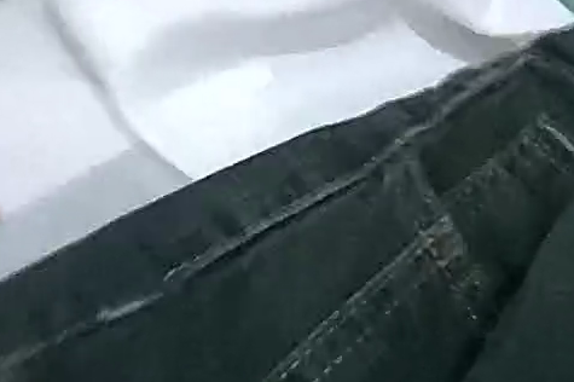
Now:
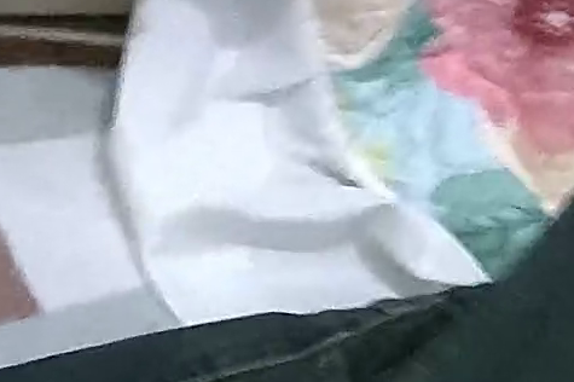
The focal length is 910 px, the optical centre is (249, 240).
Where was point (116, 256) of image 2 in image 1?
[88, 120]
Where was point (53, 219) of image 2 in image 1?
out of view
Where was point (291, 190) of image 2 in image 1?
out of view
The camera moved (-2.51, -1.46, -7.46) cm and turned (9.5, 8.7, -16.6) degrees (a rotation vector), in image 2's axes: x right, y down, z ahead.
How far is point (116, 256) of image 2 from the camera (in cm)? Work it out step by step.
Same point in image 1: (88, 120)
Lens distortion: small
With the camera's turn undone = (88, 120) rotated by (-9.5, -8.7, 16.6) degrees = (-34, 206)
Disparity in x = -34 - 116 = -150 px
Pixels from centre = -34 - 249 = -283 px
Depth = (focal length · move right - pixels from centre · move ahead) / disparity = (910 · (-2.51) - (-283) · (-7.46)) / (-150) = (-2284.1 - 2111.18) / (-150) = -4395.28 / (-150) = 29.3 cm
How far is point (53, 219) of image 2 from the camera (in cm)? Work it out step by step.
Same point in image 1: out of view, so can't triangulate
Estimated depth ≈ 28.9 cm
